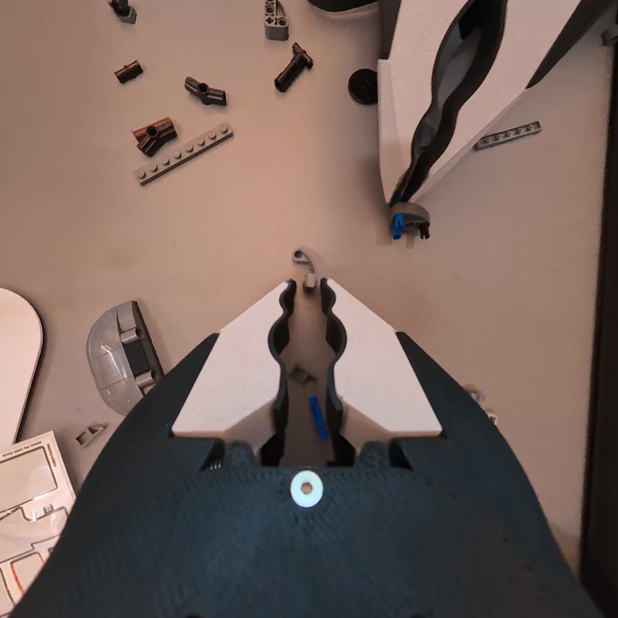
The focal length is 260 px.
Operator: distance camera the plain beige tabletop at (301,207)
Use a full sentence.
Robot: From the viewpoint of this photo, the plain beige tabletop at (301,207) is 16 cm away.
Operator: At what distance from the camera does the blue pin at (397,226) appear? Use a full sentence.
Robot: Looking through the camera, the blue pin at (397,226) is about 15 cm away.
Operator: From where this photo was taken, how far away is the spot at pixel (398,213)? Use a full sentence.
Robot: The camera depth at the spot at pixel (398,213) is 15 cm.
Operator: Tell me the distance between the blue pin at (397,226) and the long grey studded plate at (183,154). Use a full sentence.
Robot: The 3D distance between the blue pin at (397,226) and the long grey studded plate at (183,154) comes to 14 cm.
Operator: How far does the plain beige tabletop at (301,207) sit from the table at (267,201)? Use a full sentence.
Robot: The direct distance between the table at (267,201) and the plain beige tabletop at (301,207) works out to 2 cm.
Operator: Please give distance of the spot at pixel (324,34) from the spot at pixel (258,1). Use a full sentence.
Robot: Measured in 3D, the distance from the spot at pixel (324,34) to the spot at pixel (258,1) is 5 cm.
